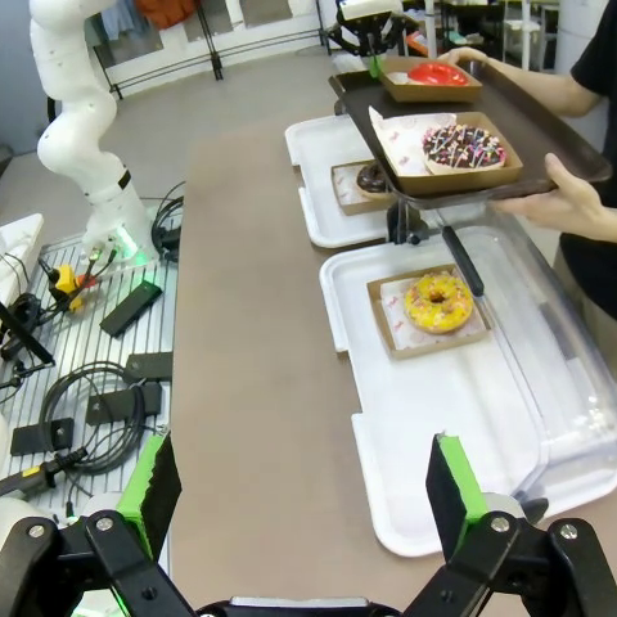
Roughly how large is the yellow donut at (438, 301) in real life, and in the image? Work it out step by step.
Actual size ≈ 9.3 cm
Edges: (405, 303), (472, 303)
Size in the image = 472 - 405 = 67 px
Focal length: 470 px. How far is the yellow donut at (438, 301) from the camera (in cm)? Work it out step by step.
Distance = focal length × actual size / size in the image = 470 × 9.3 / 67 = 65.2 cm
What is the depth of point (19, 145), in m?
3.702
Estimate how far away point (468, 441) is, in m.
0.505
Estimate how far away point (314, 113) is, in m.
1.117
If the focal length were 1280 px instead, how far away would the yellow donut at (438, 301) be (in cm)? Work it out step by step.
Distance = focal length × actual size / size in the image = 1280 × 9.3 / 67 = 177.7 cm
